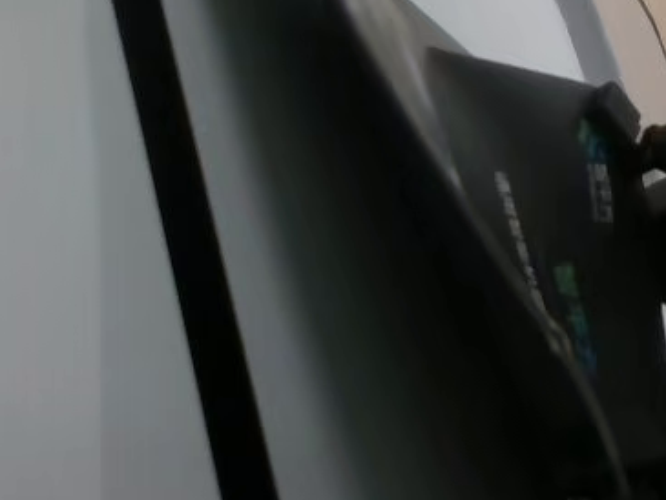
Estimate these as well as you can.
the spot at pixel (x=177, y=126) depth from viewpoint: 185 mm
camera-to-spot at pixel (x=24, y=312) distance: 136 mm
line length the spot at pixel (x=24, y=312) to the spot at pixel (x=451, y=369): 152 mm
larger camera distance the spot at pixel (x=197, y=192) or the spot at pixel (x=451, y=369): The spot at pixel (x=451, y=369)
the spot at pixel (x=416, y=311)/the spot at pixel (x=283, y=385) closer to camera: The spot at pixel (x=283, y=385)
